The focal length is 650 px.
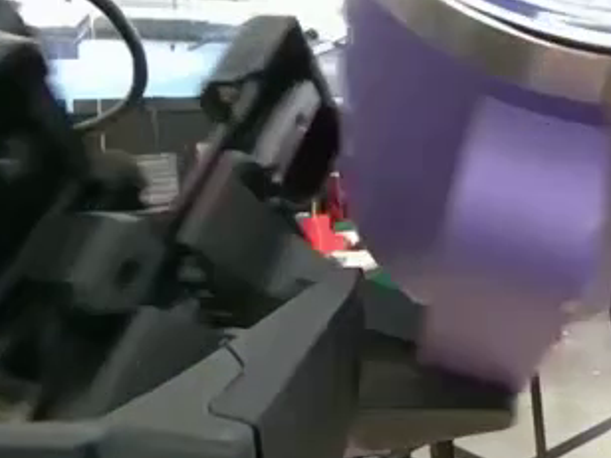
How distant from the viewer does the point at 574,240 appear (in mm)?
90

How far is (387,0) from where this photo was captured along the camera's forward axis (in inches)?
4.02

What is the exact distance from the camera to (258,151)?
0.614ft

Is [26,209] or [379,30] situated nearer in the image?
[379,30]

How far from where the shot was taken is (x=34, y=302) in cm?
15.0

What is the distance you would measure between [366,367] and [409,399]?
11 mm

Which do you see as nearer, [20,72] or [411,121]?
[411,121]

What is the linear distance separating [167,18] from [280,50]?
4.521m

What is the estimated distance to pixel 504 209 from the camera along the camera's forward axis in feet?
0.305

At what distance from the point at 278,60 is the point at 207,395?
0.442 ft

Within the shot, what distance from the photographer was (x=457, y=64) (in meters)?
0.100

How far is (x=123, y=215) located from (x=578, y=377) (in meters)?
3.322

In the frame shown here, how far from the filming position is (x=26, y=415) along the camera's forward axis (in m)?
0.146

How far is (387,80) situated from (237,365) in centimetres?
6.1

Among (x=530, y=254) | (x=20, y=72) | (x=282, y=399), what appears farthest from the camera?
(x=20, y=72)

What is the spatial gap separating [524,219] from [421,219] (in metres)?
0.032

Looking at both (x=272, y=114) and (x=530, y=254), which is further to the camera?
(x=272, y=114)

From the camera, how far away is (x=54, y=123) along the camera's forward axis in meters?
0.148

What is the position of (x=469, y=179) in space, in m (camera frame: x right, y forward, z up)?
(0.025, 0.096, 0.008)

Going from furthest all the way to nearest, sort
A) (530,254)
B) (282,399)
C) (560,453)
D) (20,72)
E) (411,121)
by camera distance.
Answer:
1. (560,453)
2. (20,72)
3. (411,121)
4. (530,254)
5. (282,399)

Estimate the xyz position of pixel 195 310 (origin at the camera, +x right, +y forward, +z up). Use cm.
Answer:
(-2.5, 16.2, -1.9)

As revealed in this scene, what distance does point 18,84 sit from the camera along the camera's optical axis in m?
0.135

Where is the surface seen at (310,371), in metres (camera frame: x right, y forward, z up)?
(0.001, 0.075, -0.016)
